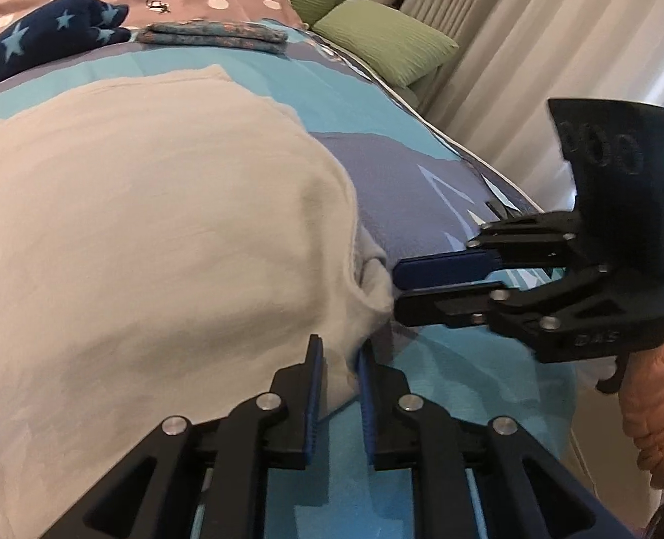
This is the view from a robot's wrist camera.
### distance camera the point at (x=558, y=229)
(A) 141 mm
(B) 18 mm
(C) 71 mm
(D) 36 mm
(A)

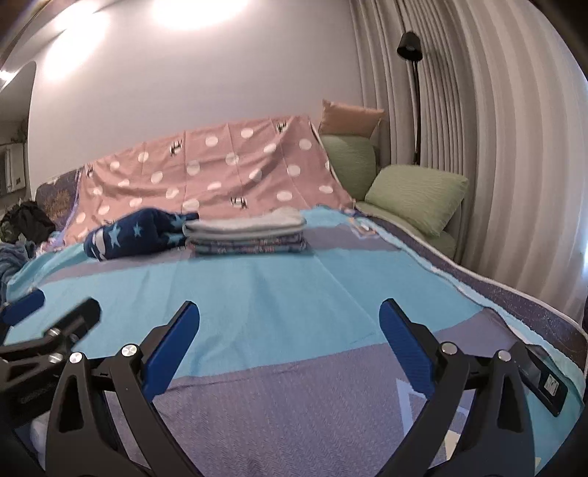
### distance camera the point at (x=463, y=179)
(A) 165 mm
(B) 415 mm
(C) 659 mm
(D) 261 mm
(C)

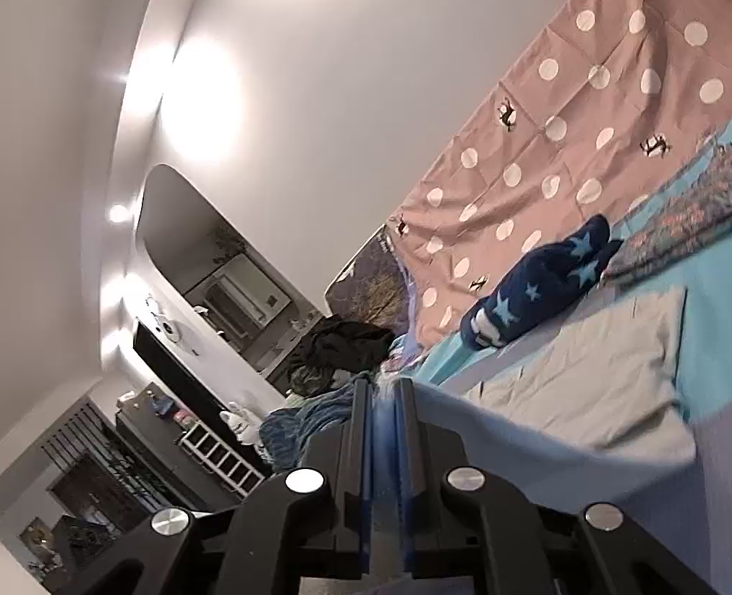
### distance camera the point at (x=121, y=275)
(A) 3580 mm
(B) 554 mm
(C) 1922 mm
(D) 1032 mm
(A)

